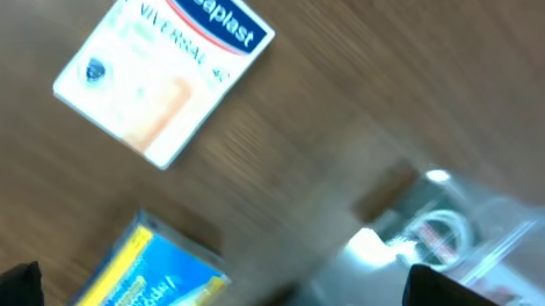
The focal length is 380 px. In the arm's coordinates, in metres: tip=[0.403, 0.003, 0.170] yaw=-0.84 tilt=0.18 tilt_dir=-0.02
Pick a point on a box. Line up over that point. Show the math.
Box: at (180, 37)
Going straight down, the gripper lands at: (194, 130)
Error right in the image ≈ -0.008 m
Error up in the image ≈ 0.056 m
Image right, in the arm's axes = (cos(yaw), sin(yaw)) = (cos(-0.84), sin(-0.84)) = (0.667, -0.745)
Image up, in the arm's axes = (-sin(yaw), cos(yaw)) = (0.745, 0.667)
Move = error right · image right + error up · image up = -0.008 · (0.667, -0.745) + 0.056 · (0.745, 0.667) = (0.036, 0.043) m
New position = tip + move = (0.403, 0.003) + (0.036, 0.043) = (0.439, 0.046) m
Distance to move = √(0.036² + 0.043²) = 0.056 m
Lined up before moving (within 0.02 m)? 0.056 ≥ 0.02, so no
